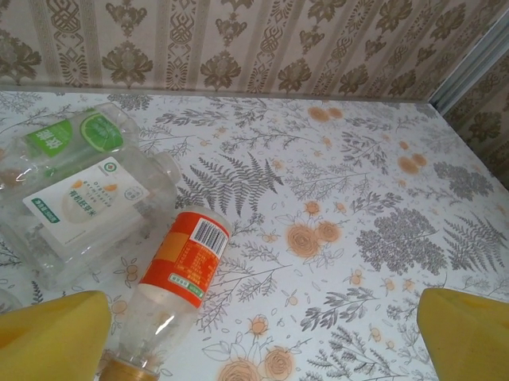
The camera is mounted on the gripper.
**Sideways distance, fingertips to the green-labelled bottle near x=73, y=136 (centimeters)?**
Left: 18.5 centimeters

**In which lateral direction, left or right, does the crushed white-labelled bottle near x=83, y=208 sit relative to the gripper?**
Left

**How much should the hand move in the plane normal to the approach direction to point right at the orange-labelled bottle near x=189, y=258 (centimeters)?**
Left: 6.0 centimeters, then down: 9.4 centimeters

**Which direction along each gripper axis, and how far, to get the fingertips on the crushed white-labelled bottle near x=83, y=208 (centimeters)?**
Left: 15.5 centimeters, then down: 6.1 centimeters, then forward: 16.8 centimeters

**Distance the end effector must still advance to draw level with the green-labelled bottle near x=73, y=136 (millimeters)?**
228 millimeters

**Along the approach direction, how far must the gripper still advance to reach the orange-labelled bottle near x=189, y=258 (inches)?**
5.6 inches

